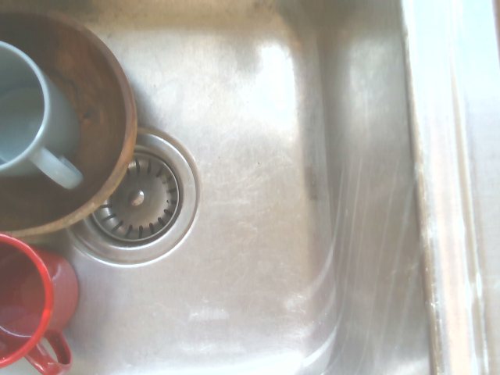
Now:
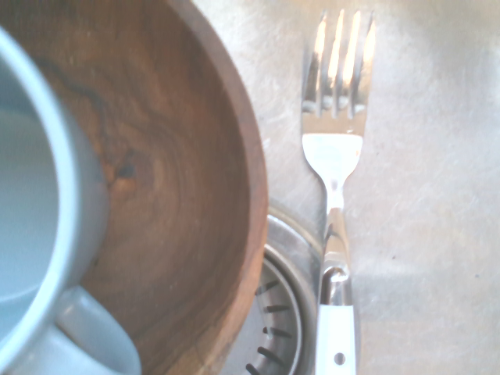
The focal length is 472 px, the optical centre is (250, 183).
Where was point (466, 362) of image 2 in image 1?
[253, 206]
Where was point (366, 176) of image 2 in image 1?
[204, 118]
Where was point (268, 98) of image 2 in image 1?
[156, 82]
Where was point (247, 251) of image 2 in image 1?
[126, 138]
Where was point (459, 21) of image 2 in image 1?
[249, 42]
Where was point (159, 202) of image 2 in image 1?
[102, 128]
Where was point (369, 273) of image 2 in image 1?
[205, 164]
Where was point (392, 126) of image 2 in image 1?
[217, 94]
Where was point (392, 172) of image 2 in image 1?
[217, 116]
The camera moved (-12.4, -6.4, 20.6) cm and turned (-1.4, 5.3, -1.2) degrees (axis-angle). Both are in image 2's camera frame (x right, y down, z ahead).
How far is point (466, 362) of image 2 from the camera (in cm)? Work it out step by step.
Same point in image 1: (253, 206)
Lens distortion: small
Without the rotation = (253, 206) rotated by (1.4, -5.3, 1.2) degrees = (209, 194)
Shift in x = 209 − 466 = -257 px
Pixels from centre = 209 − 250 = -41 px
Depth = (focal length × move right − pixels from centre × move ahead) ÷ shift = (472 × (-12.4) − (-41) × 20.6) ÷ (-257) = (-5852.8 − (-844.6)) ÷ (-257) = -5008.2 ÷ (-257) = 19.5 cm
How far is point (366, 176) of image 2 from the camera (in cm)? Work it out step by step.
Same point in image 1: (204, 118)
Lens distortion: small
Without the rotation = (204, 118) rotated by (1.4, -5.3, 1.2) degrees = (161, 104)
Shift in x = 161 − 366 = -205 px
Pixels from centre = 161 − 250 = -89 px
Depth = (focal length × move right − pixels from centre × move ahead) ÷ shift = (472 × (-12.4) − (-89) × 20.6) ÷ (-205) = (-5852.8 − (-1833.4)) ÷ (-205) = -4019.4 ÷ (-205) = 19.6 cm
